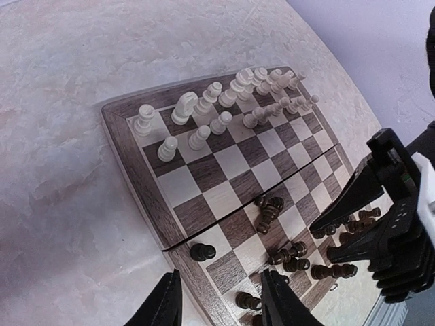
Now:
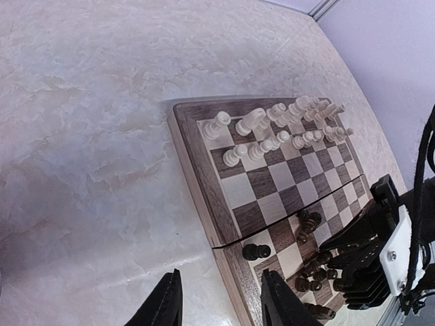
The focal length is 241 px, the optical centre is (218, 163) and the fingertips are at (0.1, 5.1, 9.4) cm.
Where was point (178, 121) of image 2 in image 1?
[107, 122]
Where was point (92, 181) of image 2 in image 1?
[34, 199]
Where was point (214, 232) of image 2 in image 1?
[156, 235]
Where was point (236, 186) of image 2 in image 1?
[176, 182]
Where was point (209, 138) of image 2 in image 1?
[140, 134]
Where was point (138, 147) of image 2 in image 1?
[74, 157]
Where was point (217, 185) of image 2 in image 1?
[153, 184]
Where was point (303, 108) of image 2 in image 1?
[245, 82]
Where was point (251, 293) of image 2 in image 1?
[207, 296]
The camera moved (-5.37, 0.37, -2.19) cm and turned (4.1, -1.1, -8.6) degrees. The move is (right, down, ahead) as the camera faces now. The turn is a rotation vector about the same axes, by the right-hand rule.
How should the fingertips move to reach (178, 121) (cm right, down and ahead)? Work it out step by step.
Same point in image 1: (107, 122)
Lens distortion: too large to triangulate
Depth by eye ≈ 22.8 cm
Right of the camera = (x - centre x) * depth / focal length = (178 - 218) * 22.8 / 241 = -3.8 cm
Down from the camera = (y - centre y) * depth / focal length = (121 - 163) * 22.8 / 241 = -4.0 cm
Offset = (right, down, depth) - fingertips = (-3.8, -4.0, 22.8) - (0.1, 5.1, 9.4) = (-3.9, -9.1, 13.4) cm
Between the fingers? no
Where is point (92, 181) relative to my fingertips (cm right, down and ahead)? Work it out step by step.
Same point in image 1: (34, 199)
Lens distortion: too large to triangulate
Depth by eye ≈ 19.4 cm
Right of the camera ≈ -11.2 cm
Down from the camera ≈ 1.6 cm
Offset = (right, down, depth) - fingertips = (-11.2, 1.6, 19.4) - (0.1, 5.1, 9.4) = (-11.3, -3.5, 10.0) cm
Between the fingers? no
